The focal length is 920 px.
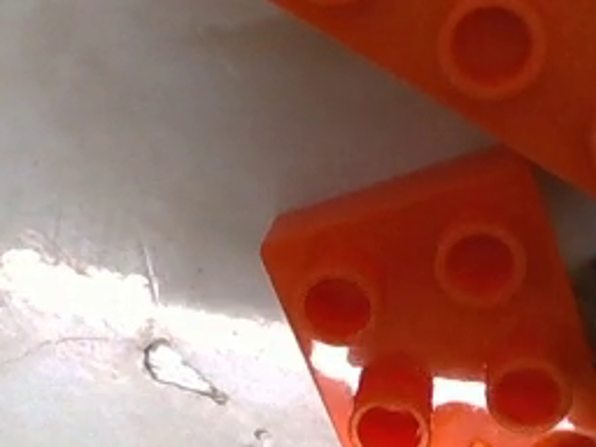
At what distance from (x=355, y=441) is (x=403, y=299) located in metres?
0.017

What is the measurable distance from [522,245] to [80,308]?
0.059 meters

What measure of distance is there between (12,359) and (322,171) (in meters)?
0.051

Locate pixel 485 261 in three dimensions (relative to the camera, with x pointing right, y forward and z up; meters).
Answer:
(0.020, 0.097, -0.004)

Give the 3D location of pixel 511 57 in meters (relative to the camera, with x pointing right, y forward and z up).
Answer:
(0.019, 0.081, 0.015)

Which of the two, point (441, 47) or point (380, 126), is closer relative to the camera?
point (441, 47)

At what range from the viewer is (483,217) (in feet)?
0.312

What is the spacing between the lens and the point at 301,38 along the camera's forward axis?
104 mm

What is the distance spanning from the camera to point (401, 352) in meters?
0.103

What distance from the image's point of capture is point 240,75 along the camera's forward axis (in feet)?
0.350

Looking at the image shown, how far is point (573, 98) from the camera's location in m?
0.082

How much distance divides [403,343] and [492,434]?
0.59 inches

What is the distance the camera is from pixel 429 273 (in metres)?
0.099

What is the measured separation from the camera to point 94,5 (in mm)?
107

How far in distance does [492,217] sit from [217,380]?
46 mm

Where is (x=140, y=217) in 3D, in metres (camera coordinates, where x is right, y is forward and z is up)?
(-0.019, 0.116, 0.001)

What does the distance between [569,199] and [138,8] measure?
0.180 ft

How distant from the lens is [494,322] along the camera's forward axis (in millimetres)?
100

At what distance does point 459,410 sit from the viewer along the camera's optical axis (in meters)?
0.105
